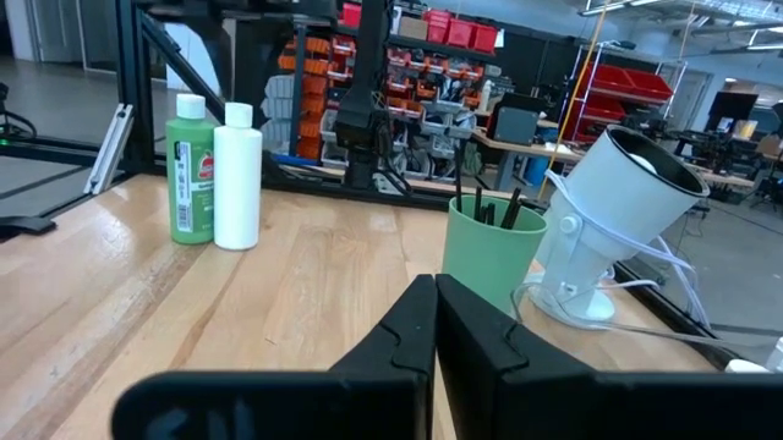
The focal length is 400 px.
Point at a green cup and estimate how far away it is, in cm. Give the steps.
Pixel: (491, 251)
Endpoints: (447, 233), (528, 265)
Size in the image = √((528 − 447)² + (265 − 233)²) = 87 px
Physical size ≈ 7.3 cm
Distance from the camera = focal length × physical size / size in the image = 400 × 7.3 / 87 = 33.6 cm
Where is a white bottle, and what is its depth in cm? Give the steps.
Pixel: (237, 139)
Endpoints: (237, 103), (237, 249)
Size in the image = 249 − 103 = 146 px
Physical size ≈ 16.3 cm
Distance from the camera = focal length × physical size / size in the image = 400 × 16.3 / 146 = 44.7 cm
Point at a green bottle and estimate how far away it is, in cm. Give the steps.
Pixel: (189, 128)
Endpoints: (190, 94), (190, 243)
Size in the image = 243 − 94 = 149 px
Physical size ≈ 16.1 cm
Distance from the camera = focal length × physical size / size in the image = 400 × 16.1 / 149 = 43.2 cm
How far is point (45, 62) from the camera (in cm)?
459.6
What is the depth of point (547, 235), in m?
0.428
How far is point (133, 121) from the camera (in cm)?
60.4
